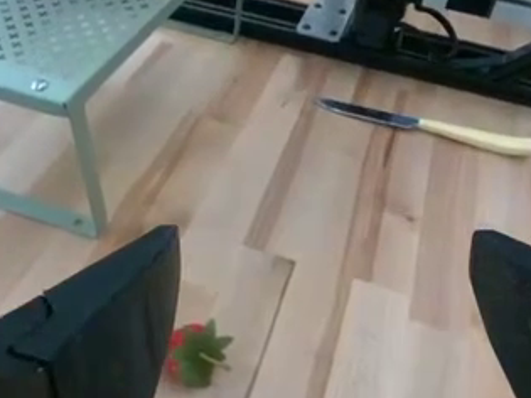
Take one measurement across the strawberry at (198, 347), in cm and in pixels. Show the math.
Physical size: about 3.7 cm
Edge pixels: (190, 386), (204, 324)
Size in the image = sqrt((204 - 190)^2 + (386 - 324)^2) = 64 px
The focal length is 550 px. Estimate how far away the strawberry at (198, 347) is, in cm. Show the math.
Depth = focal length * physical size / size in the image = 550 * 3.7 / 64 = 31.8 cm
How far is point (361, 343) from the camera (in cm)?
36.3
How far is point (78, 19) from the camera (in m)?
0.370
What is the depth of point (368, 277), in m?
0.402
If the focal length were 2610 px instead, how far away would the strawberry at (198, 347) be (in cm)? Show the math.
Depth = focal length * physical size / size in the image = 2610 * 3.7 / 64 = 150.9 cm
